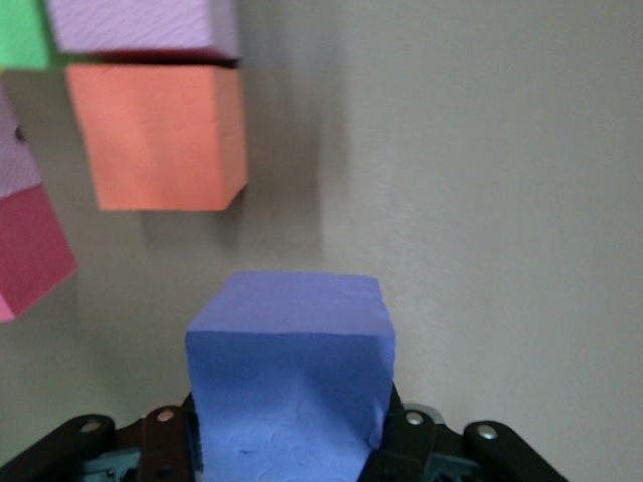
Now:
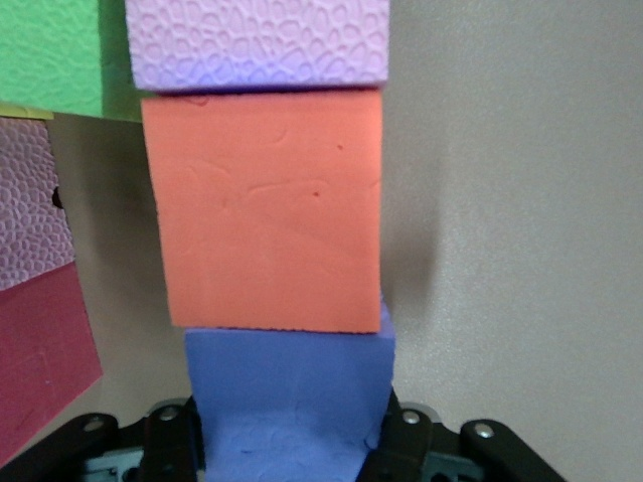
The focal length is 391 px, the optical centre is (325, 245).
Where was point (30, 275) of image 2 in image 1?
[12, 189]
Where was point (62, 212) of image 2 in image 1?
[26, 144]
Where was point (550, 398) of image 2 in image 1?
[393, 249]
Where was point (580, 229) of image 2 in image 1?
[395, 128]
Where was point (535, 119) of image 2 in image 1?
[356, 51]
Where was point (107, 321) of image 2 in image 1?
[75, 225]
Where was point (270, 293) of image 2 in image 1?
[171, 172]
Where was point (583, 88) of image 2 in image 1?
[384, 27]
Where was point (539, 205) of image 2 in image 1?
[367, 113]
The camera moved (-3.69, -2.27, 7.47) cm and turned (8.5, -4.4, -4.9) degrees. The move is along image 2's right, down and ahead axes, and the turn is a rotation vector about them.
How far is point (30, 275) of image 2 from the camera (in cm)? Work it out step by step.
Match in image 1: (12, 189)
Lens distortion: small
With the camera's turn undone = (12, 189) rotated by (-8.5, 4.4, 4.9) degrees = (65, 225)
Disparity in y = 225 - 275 = -50 px
Pixels from centre = 225 - 245 = -20 px
Depth = (focal length * move down - pixels from centre * move ahead) / disparity = (391 * (-2.27) - (-20) * 7.47) / (-50) = (-887.57 - (-149.4)) / (-50) = -738.17 / (-50) = 14.8 cm
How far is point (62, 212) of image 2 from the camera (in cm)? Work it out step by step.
Match in image 1: (26, 144)
Lens distortion: small
With the camera's turn undone = (26, 144) rotated by (-8.5, 4.4, 4.9) degrees = (85, 186)
Disparity in y = 186 - 212 = -26 px
Pixels from centre = 186 - 245 = -59 px
Depth = (focal length * move down - pixels from centre * move ahead) / disparity = (391 * (-2.27) - (-59) * 7.47) / (-26) = (-887.57 - (-440.73)) / (-26) = -446.84 / (-26) = 17.2 cm
